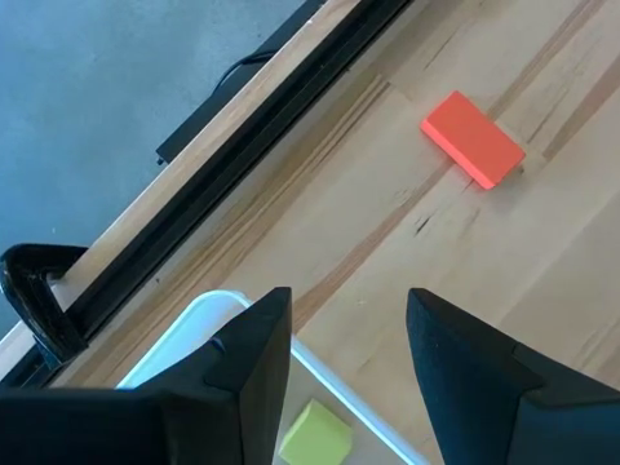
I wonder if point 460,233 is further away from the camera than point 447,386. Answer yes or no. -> yes
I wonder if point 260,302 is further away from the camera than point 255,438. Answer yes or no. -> yes
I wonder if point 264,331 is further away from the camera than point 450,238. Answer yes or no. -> no
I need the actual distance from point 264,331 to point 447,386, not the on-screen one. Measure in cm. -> approx. 3.8 cm
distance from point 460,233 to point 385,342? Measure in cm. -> approx. 8.6 cm
